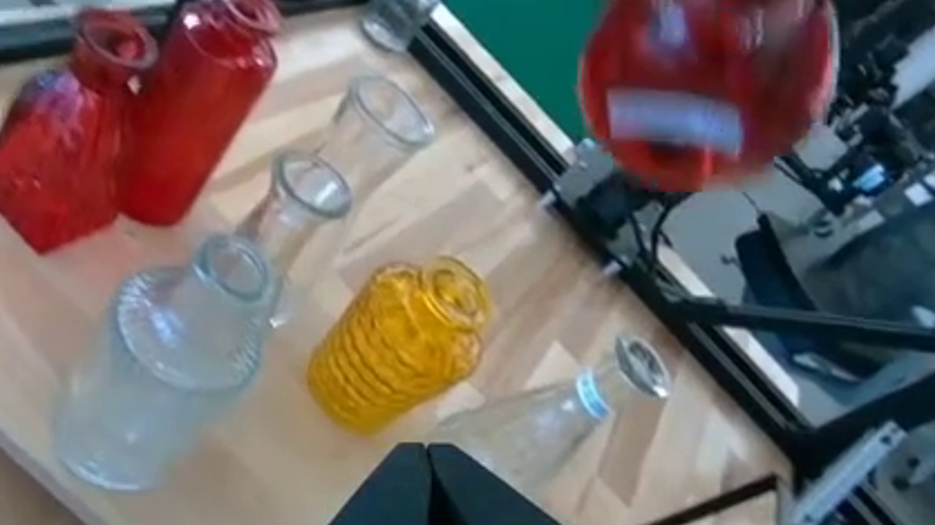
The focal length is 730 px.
- approx. length of the amber vase: 111 mm
